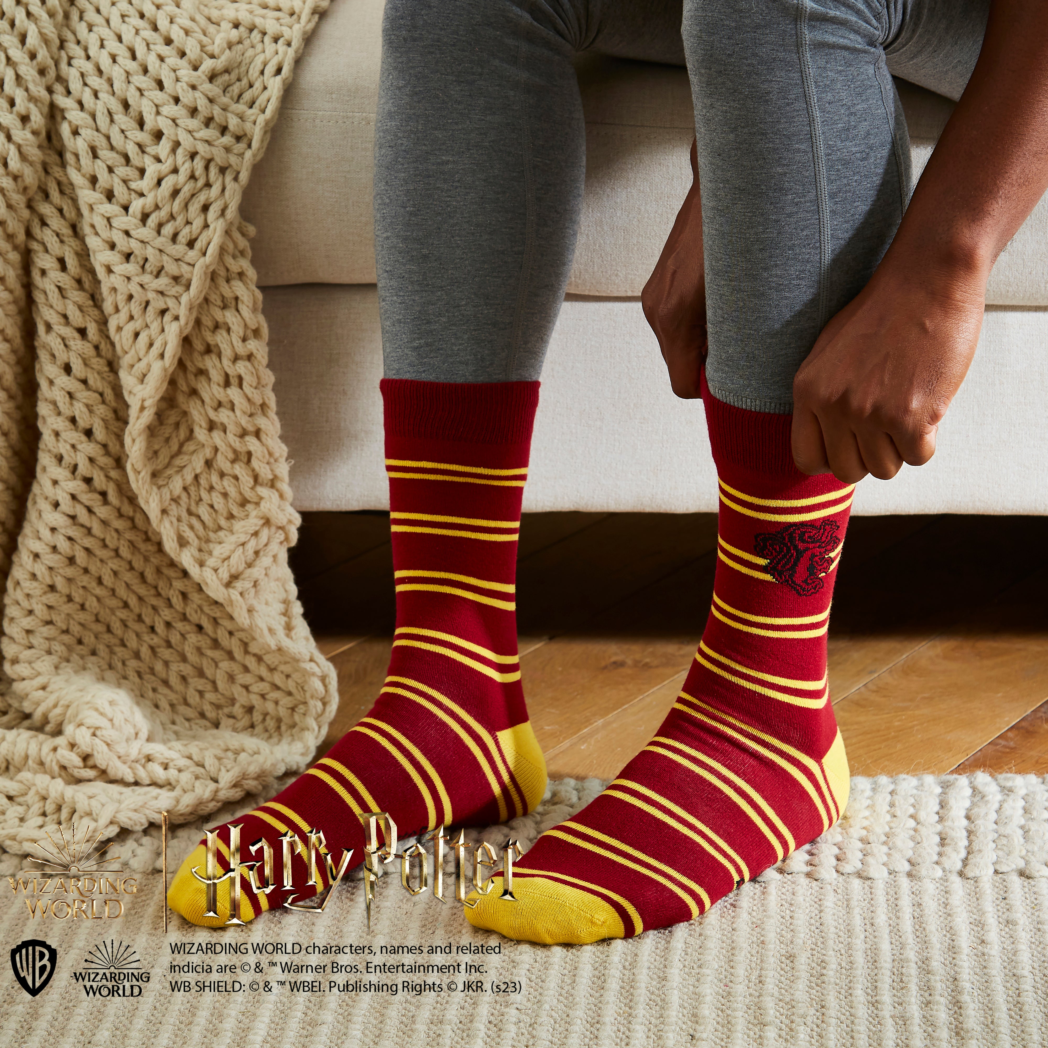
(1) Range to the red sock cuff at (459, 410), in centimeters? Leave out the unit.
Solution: 107.2
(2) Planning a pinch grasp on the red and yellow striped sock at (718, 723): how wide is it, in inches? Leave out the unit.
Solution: 4.7
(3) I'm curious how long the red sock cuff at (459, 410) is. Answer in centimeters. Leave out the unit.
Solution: 10.0
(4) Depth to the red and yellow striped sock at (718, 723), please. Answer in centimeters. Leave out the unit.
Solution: 103.3
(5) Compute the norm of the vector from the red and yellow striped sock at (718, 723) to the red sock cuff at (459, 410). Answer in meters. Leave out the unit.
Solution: 0.270
